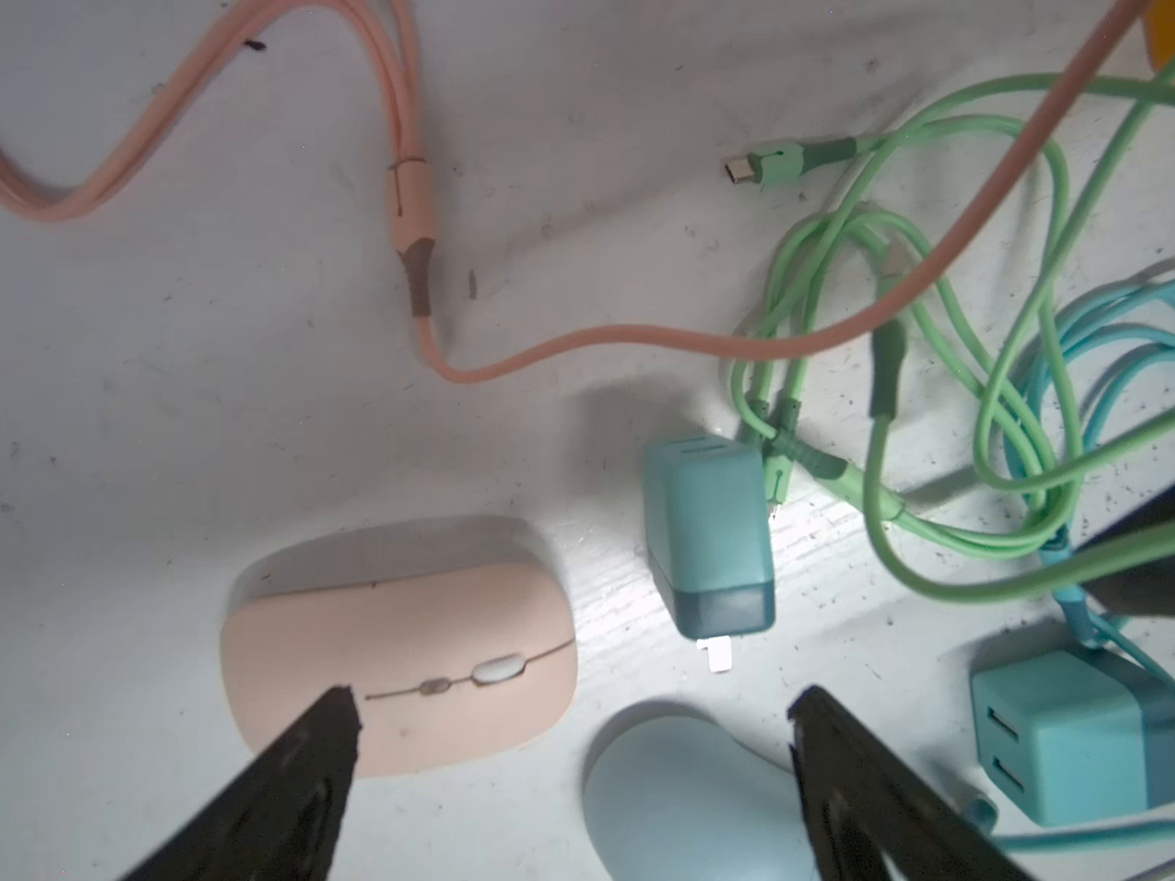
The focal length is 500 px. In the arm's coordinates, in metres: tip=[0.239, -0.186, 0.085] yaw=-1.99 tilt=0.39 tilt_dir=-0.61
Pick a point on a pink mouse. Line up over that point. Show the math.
Pink mouse: at (403, 611)
Going straight down, the gripper lands at: (555, 589)
Offset right in the picture ≈ -0.045 m
Offset up in the picture ≈ -0.002 m
Picture right, in the arm's axes = (cos(yaw), sin(yaw)) = (cos(-1.99), sin(-1.99)) = (-0.407, -0.913)
Picture up, in the arm's axes = (-sin(yaw), cos(yaw)) = (0.913, -0.407)
Move = offset right × picture right + offset up × picture up = -0.045 × (-0.407, -0.913) + (-0.002) × (0.913, -0.407) = (0.016, 0.042) m
Goal = tip + move = (0.239, -0.186) + (0.016, 0.042) = (0.255, -0.144) m
Distance to move = √(0.016² + 0.042²) = 0.045 m
Lined up already (within 0.02 m)? 0.045 ≥ 0.02, so no
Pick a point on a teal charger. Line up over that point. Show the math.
Teal charger: at (708, 534)
Going straight down, the gripper lands at: (555, 589)
Offset right in the picture ≈ 0.037 m
Offset up in the picture ≈ 0.023 m
Picture right, in the arm's axes = (cos(yaw), sin(yaw)) = (cos(-1.99), sin(-1.99)) = (-0.407, -0.913)
Picture up, in the arm's axes = (-sin(yaw), cos(yaw)) = (0.913, -0.407)
Move = offset right × picture right + offset up × picture up = 0.037 × (-0.407, -0.913) + 0.023 × (0.913, -0.407) = (0.006, -0.043) m
Goal = tip + move = (0.239, -0.186) + (0.006, -0.043) = (0.245, -0.229) m
Distance to move = √(0.006² + (-0.043)²) = 0.043 m
Lined up already (within 0.02 m)? 0.043 ≥ 0.02, so no
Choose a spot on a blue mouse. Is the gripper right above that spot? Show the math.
Blue mouse: at (685, 794)
Going straight down, the gripper lands at: (555, 589)
Offset right in the picture ≈ 0.040 m
Offset up in the picture ≈ -0.060 m
Picture right, in the arm's axes = (cos(yaw), sin(yaw)) = (cos(-1.99), sin(-1.99)) = (-0.407, -0.913)
Picture up, in the arm's axes = (-sin(yaw), cos(yaw)) = (0.913, -0.407)
Move = offset right × picture right + offset up × picture up = 0.040 × (-0.407, -0.913) + (-0.060) × (0.913, -0.407) = (-0.071, -0.012) m
Goal = tip + move = (0.239, -0.186) + (-0.071, -0.012) = (0.168, -0.198) m
Distance to move = √((-0.071)² + (-0.012)²) = 0.072 m
Lined up (within 0.02 m)? 0.072 ≥ 0.02, so no
